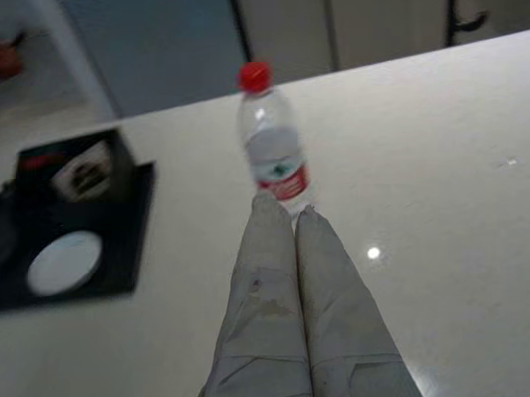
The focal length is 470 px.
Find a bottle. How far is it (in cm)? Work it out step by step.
Location: (270, 145)
Edges: (242, 146), (296, 130)
Apparent size = √((296 - 242)² + (146 - 130)²) = 56 px
Actual size ≈ 6.1 cm
Distance from the camera = focal length × actual size / apparent size = 470 × 6.1 / 56 = 51.2 cm
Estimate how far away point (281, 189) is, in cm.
54.4
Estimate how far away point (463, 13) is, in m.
1.091
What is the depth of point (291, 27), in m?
1.913
